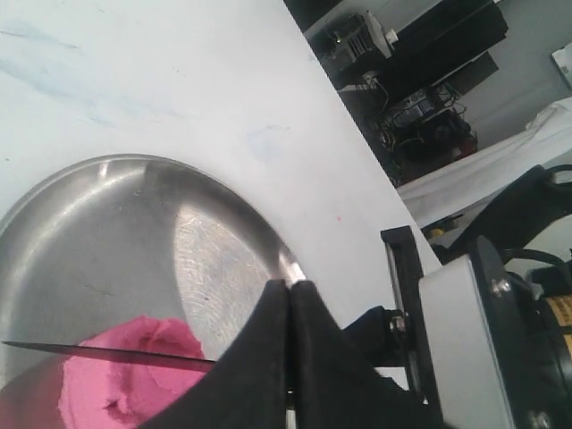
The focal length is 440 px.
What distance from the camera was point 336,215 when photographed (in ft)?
1.738

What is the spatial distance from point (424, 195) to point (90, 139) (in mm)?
2241

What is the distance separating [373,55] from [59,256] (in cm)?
259.8

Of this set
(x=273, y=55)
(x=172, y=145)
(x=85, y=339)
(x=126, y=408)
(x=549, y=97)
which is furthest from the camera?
(x=549, y=97)

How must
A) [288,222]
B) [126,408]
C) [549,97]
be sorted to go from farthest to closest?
[549,97] → [288,222] → [126,408]

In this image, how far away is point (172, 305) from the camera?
0.280 m

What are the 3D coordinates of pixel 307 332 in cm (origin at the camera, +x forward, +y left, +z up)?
(8.7, -0.4, -2.7)

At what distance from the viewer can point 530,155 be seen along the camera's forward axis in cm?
216.6

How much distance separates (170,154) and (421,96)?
12.789 ft

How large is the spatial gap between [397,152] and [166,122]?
136.18 inches

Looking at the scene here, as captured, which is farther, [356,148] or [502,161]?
[502,161]

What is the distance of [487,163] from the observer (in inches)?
88.06

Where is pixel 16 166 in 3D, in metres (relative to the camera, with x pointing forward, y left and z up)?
(0.246, 0.149, 0.016)

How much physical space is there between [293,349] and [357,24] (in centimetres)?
270.5

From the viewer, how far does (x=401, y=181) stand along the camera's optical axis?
3.297 m

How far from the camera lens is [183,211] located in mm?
327

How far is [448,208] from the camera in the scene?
2.302 m

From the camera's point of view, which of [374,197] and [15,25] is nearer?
[15,25]

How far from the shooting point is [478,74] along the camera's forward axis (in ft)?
13.584

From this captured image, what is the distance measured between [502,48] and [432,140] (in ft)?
3.657

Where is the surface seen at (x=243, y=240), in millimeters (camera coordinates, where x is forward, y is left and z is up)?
(364, 34, -38)

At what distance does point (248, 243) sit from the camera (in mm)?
366

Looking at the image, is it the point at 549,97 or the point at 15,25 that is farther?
the point at 549,97
